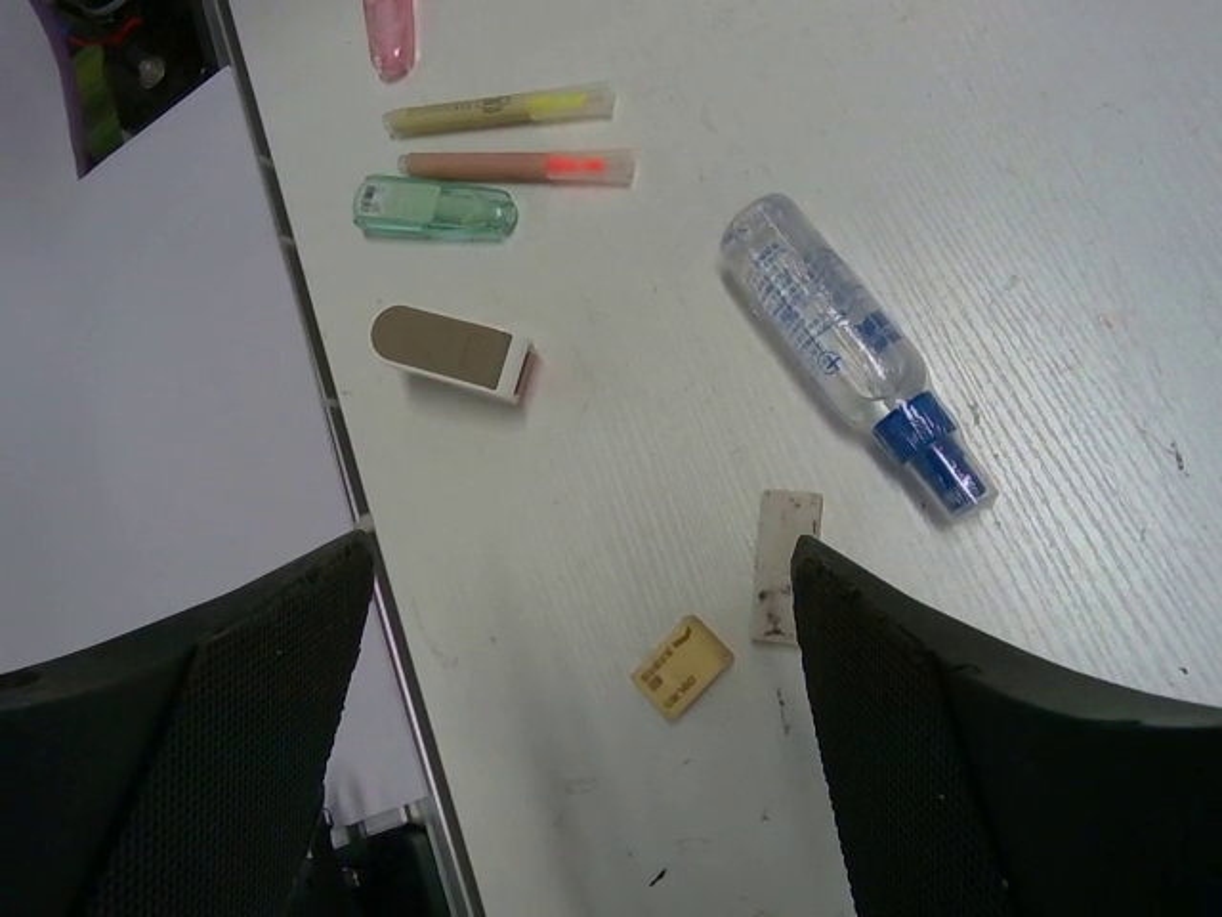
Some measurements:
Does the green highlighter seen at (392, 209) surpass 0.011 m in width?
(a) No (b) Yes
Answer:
(b)
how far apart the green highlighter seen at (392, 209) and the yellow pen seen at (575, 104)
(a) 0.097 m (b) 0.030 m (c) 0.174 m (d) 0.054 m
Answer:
(a)
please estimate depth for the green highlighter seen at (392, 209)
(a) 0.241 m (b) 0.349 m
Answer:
(b)
